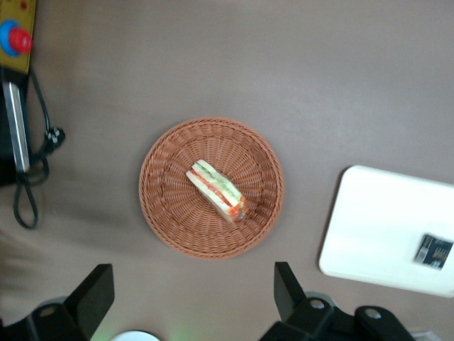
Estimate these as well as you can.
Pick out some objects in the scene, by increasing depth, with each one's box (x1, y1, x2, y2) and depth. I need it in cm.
sandwich: [186, 160, 248, 222]; 49.2 cm
brown wicker basket: [139, 117, 284, 259]; 60.0 cm
white plastic board: [319, 166, 454, 297]; 64.4 cm

